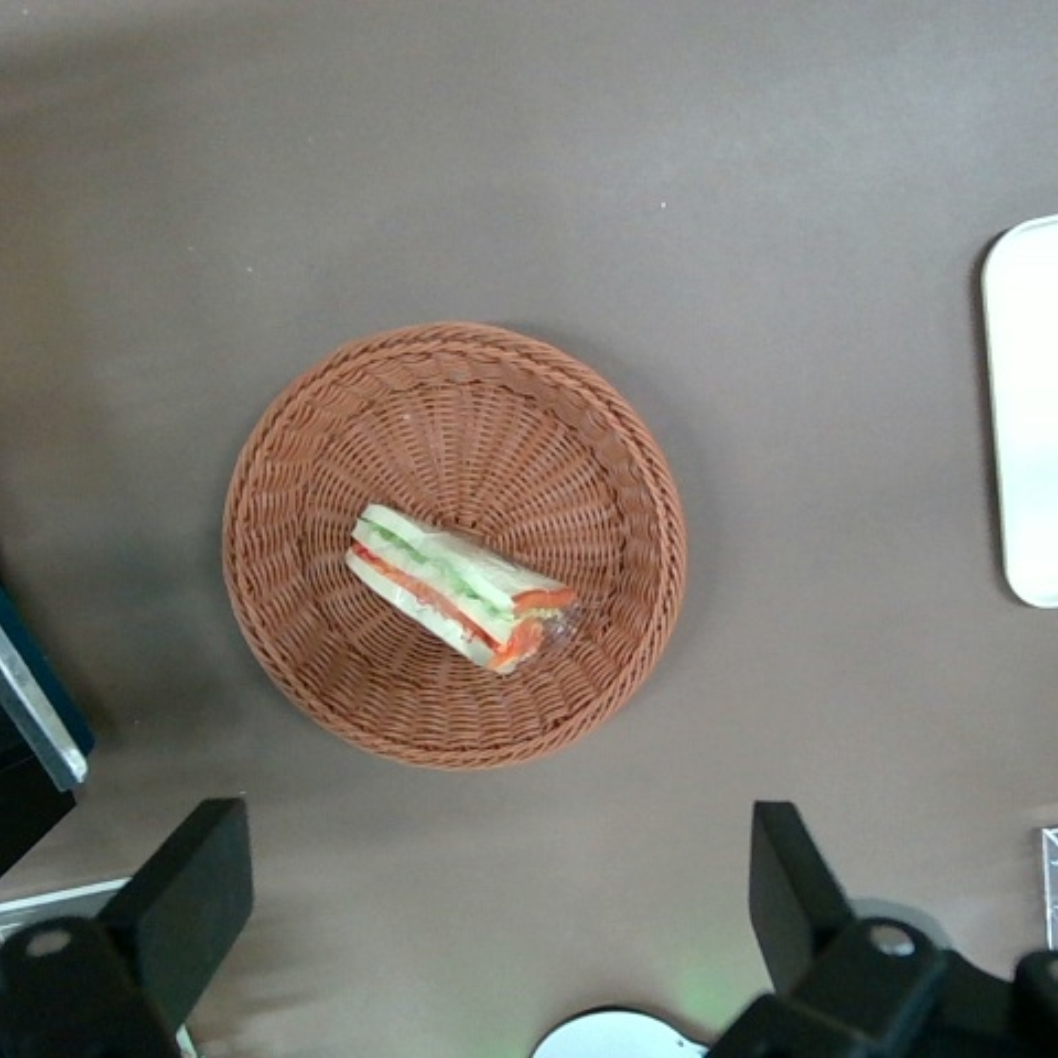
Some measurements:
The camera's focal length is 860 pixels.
Prompt: Not the length, the width: how wide is the reddish-brown wicker basket at (468,428)? Report lengths in inches. A rough figure will do. Digits only.
Response: 11

Prompt: Tell me the distance from the camera to the reddish-brown wicker basket at (468,428). Report lengths in inches. A rough figure will do. Digits only.
Response: 22

Prompt: Camera-to-sandwich at (483,605) range? Report lengths in inches. A rough figure will do. Digits only.
Response: 19

